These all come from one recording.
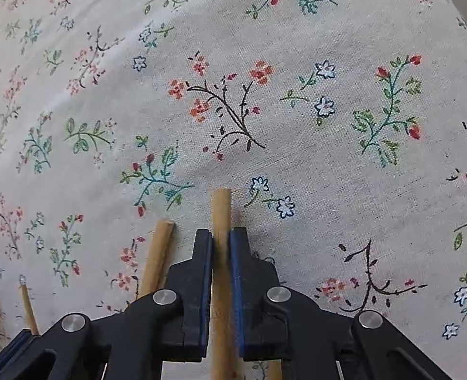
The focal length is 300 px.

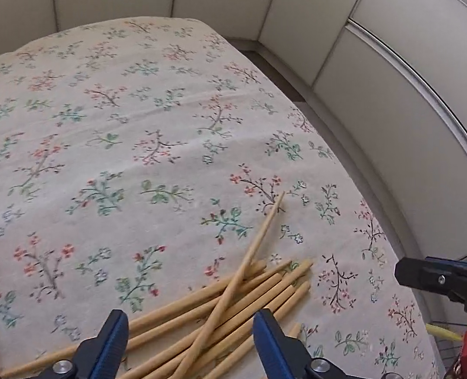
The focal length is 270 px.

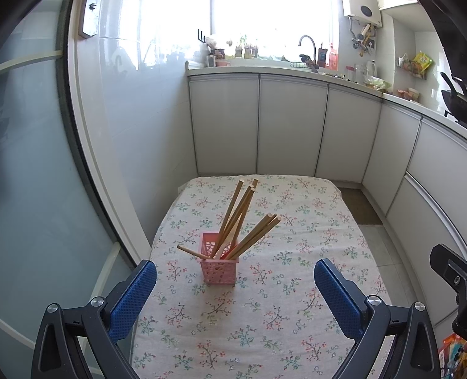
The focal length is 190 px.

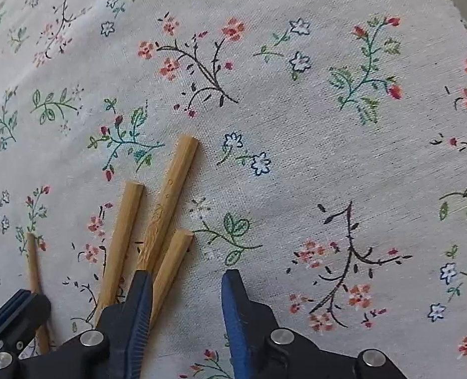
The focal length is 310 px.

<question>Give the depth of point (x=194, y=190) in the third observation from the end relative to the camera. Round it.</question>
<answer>23 cm</answer>
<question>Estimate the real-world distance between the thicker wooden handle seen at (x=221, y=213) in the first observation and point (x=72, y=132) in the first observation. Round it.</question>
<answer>12 cm</answer>
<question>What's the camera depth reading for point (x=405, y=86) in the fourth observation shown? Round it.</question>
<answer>11 cm</answer>
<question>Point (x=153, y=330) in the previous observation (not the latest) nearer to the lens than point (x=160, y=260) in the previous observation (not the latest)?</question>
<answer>Yep</answer>
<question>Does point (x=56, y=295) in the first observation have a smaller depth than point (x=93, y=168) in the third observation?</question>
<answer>Yep</answer>
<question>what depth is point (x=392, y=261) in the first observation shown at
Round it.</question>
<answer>11 cm</answer>
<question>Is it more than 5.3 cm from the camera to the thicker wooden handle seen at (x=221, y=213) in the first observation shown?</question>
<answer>Yep</answer>
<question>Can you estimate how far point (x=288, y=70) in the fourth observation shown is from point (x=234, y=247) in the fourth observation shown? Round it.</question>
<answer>8 cm</answer>
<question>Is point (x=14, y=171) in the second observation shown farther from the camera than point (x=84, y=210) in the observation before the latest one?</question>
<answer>Nope</answer>
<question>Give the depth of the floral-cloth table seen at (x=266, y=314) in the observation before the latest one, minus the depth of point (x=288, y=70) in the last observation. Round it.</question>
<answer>20 cm</answer>
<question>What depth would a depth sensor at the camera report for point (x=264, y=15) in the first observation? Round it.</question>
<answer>13 cm</answer>
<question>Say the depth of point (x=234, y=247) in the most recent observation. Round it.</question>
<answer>13 cm</answer>
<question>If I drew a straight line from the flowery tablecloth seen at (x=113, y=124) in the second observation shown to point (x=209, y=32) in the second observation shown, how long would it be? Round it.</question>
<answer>30 cm</answer>
